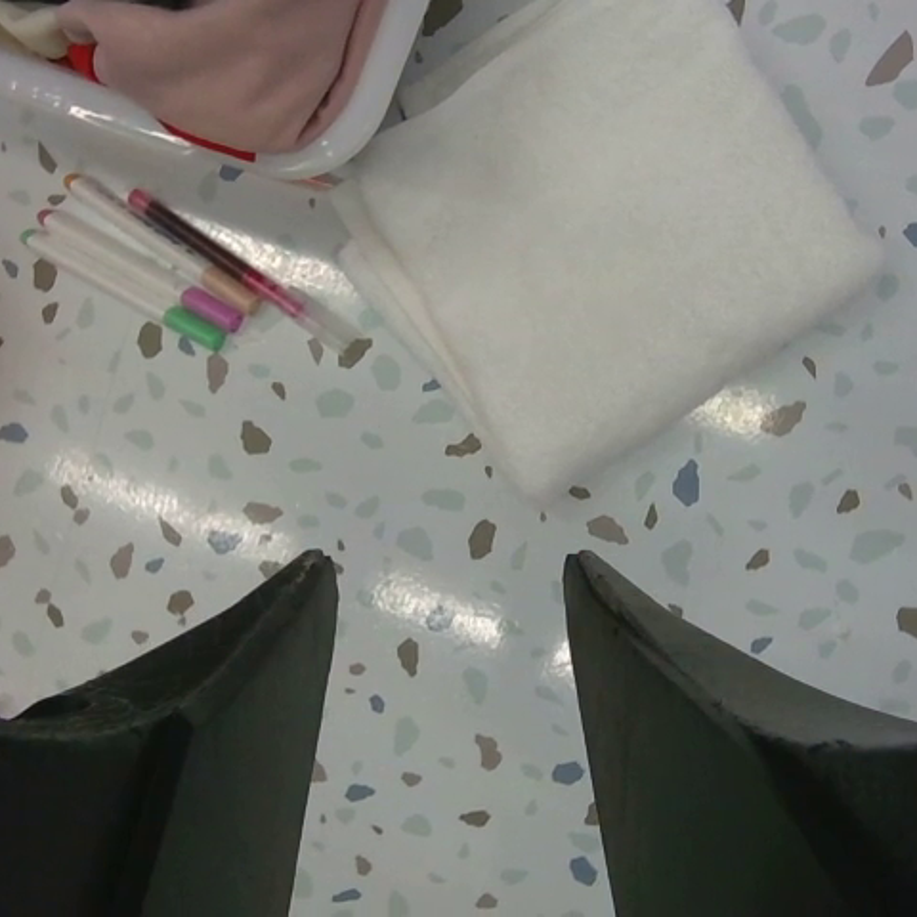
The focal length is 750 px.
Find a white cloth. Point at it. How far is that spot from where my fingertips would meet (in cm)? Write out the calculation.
Where the fingertips would meet: at (447, 560), depth ≈ 14.9 cm
White cloth: at (606, 224), depth ≈ 32.7 cm
Ahead = object depth - fingertip depth = 32.7 - 14.9 = 17.8 cm
Right of the fingertips ≈ 6.8 cm
Down from the fingertips ≈ -12.5 cm
Straight-line distance = √(ahead² + right² + down²) = √(17.8² + 6.8² + (-12.5)²) = 22.8 cm
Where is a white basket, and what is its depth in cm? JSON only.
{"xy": [39, 85], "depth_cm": 28.4}
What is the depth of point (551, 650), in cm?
37.5
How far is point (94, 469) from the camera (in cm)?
40.4
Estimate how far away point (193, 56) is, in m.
0.241
